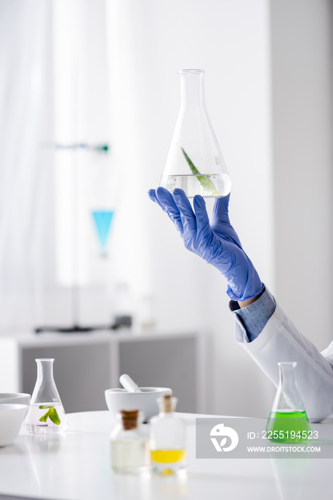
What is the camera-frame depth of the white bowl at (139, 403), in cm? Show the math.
Edges: (104, 393), (172, 393)
True size across the line of sight ~ 9.6 cm
Apparent size = 172 - 104 = 68 px
Focal length ~ 1080 px
Distance = focal length * true size / apparent size = 1080 * 9.6 / 68 = 152.5 cm
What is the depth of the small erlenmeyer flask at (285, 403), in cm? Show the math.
Edges: (288, 362), (288, 443)
True size across the line of sight ~ 10.7 cm
Apparent size = 443 - 362 = 81 px
Distance = focal length * true size / apparent size = 1080 * 10.7 / 81 = 142.7 cm
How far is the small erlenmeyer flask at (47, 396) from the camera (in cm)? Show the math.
Edges: (45, 358), (45, 434)
True size across the line of sight ~ 10.8 cm
Apparent size = 434 - 358 = 76 px
Distance = focal length * true size / apparent size = 1080 * 10.8 / 76 = 153.5 cm
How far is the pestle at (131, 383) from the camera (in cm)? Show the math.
Edges: (123, 374), (139, 392)
True size across the line of sight ~ 3.6 cm
Apparent size = sqrt((139 - 123)**2 + (392 - 374)**2) = 24 px
Distance = focal length * true size / apparent size = 1080 * 3.6 / 24 = 162.0 cm
